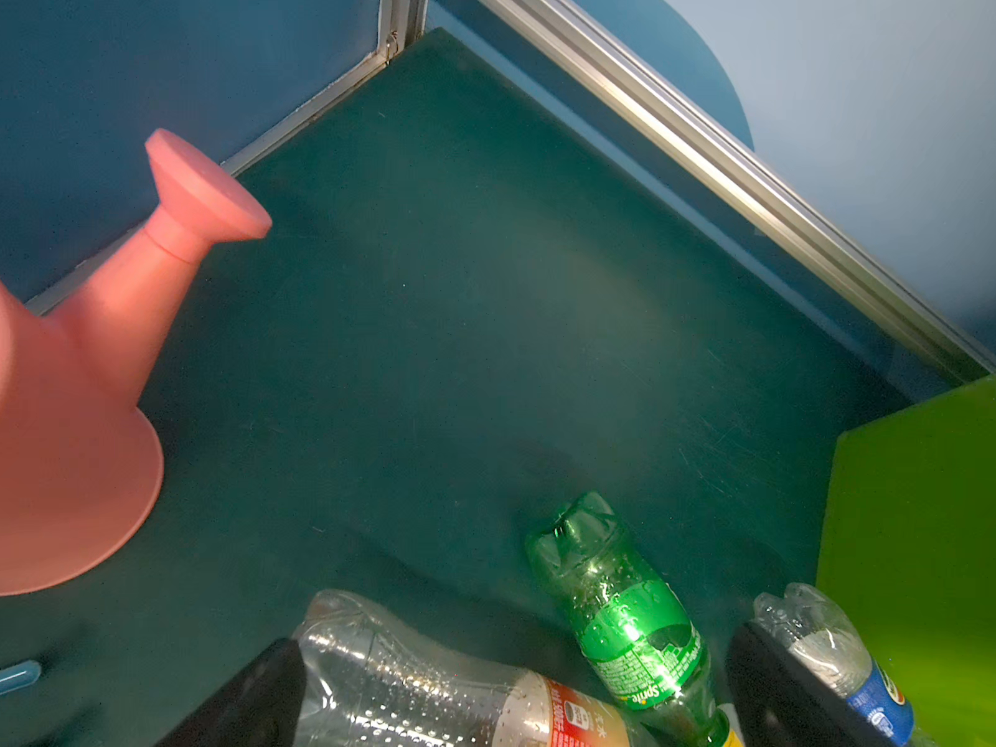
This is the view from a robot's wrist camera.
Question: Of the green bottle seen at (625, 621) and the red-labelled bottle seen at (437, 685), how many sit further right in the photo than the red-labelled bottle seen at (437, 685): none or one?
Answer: one

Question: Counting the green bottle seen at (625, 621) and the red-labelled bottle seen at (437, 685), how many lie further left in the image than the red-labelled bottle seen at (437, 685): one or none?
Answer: none

